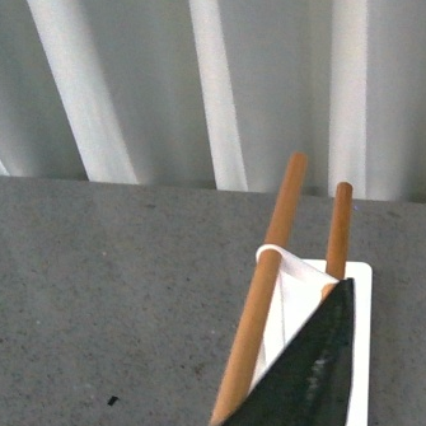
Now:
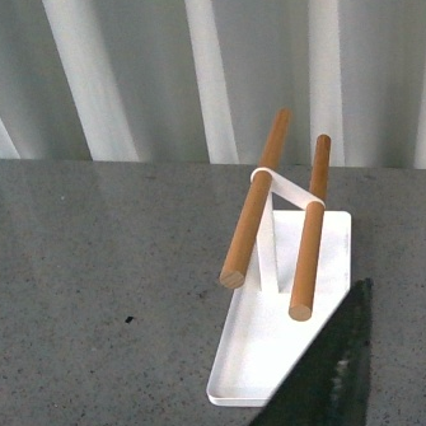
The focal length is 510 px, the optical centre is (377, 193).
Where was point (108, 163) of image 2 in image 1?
[104, 185]
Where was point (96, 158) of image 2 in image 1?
[91, 177]
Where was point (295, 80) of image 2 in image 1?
[314, 102]
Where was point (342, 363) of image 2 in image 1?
on the gripper
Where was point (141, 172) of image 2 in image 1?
[140, 198]
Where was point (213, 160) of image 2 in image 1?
[219, 186]
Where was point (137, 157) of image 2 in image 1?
[136, 179]
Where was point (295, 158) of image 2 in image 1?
[311, 185]
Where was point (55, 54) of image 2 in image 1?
[46, 64]
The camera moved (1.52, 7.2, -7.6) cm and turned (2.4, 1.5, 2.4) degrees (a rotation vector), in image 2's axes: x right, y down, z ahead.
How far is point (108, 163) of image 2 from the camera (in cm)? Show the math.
Same point in image 1: (104, 185)
Lens distortion: small
Without the rotation = (104, 185) rotated by (-2.4, -1.5, -2.4) degrees = (87, 218)
Parallax in y = 218 - 163 = 55 px
Pixels from centre = 218 - 193 = 25 px
Depth = (focal length × move down - pixels from centre × move ahead) / parallax = (510 × 7.2 - 25 × (-7.6)) / 55 = (3672 - (-190)) / 55 = 3862 / 55 = 70.2 cm
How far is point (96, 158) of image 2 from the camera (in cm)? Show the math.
Same point in image 1: (91, 177)
Lens distortion: small
Without the rotation = (91, 177) rotated by (-2.4, -1.5, -2.4) degrees = (73, 211)
Parallax in y = 211 - 158 = 53 px
Pixels from centre = 211 - 193 = 18 px
Depth = (focal length × move down - pixels from centre × move ahead) / parallax = (510 × 7.2 - 18 × (-7.6)) / 53 = (3672 - (-136.8)) / 53 = 3808.8 / 53 = 71.9 cm
